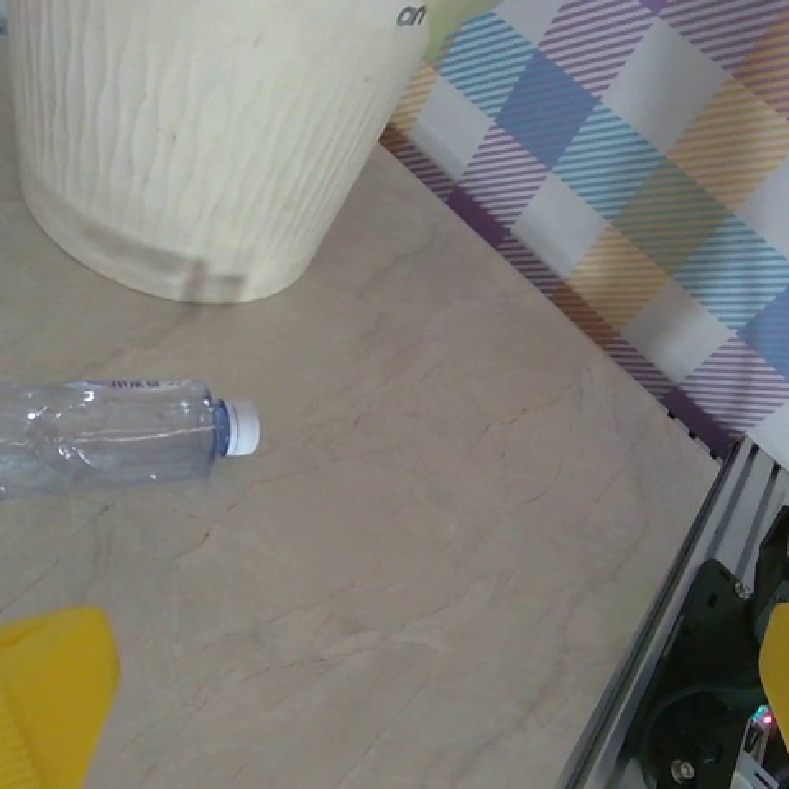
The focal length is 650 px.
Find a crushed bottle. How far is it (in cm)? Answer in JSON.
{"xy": [73, 436], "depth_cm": 31.4}
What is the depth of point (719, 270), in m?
0.653
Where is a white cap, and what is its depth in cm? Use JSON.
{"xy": [240, 428], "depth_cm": 36.7}
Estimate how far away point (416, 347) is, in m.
0.540
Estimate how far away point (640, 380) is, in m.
0.749
